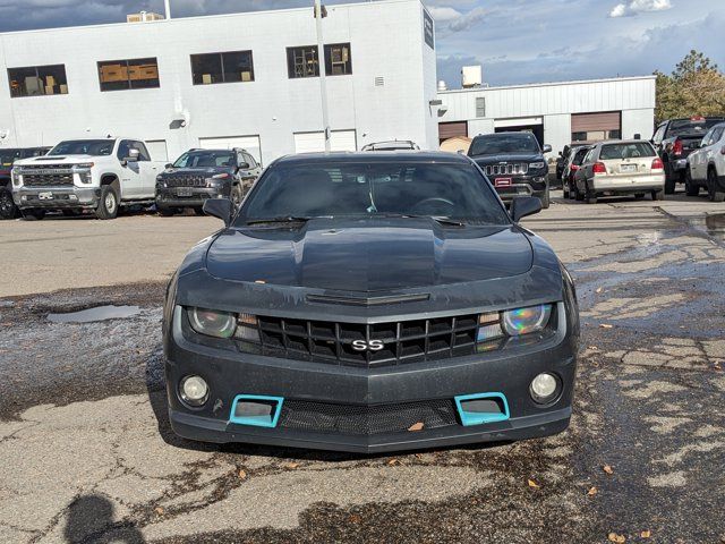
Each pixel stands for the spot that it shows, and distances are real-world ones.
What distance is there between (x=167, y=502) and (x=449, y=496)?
3.99 ft

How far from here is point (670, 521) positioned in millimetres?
3041

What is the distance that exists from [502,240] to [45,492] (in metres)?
2.55

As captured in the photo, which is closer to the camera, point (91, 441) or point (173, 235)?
point (91, 441)

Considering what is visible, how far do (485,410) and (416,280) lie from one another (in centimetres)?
64

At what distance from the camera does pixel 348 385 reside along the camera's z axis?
10.4ft

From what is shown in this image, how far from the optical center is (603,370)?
5.08 m

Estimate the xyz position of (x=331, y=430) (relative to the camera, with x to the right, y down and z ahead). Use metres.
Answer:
(-0.13, 0.67, 3.29)

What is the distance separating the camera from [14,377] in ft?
17.6

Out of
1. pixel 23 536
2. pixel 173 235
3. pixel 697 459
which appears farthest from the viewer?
pixel 173 235

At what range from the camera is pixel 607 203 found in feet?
64.6

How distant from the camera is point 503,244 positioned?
13.2 feet

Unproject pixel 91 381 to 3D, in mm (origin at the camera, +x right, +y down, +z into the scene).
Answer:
(-1823, 735, 5184)

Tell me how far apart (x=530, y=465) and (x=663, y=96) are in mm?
67389

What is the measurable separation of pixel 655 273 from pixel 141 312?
5.63 meters

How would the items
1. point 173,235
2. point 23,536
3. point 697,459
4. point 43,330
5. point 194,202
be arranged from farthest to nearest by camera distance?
point 194,202, point 173,235, point 43,330, point 697,459, point 23,536

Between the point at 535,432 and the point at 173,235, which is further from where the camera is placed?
the point at 173,235

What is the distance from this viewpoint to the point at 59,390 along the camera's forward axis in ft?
16.4

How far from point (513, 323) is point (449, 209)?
1.55 m

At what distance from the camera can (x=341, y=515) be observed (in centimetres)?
317

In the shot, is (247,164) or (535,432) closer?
(535,432)

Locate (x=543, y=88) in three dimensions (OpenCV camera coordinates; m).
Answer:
(12.18, -12.33, 52.00)

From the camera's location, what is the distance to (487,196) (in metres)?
5.04
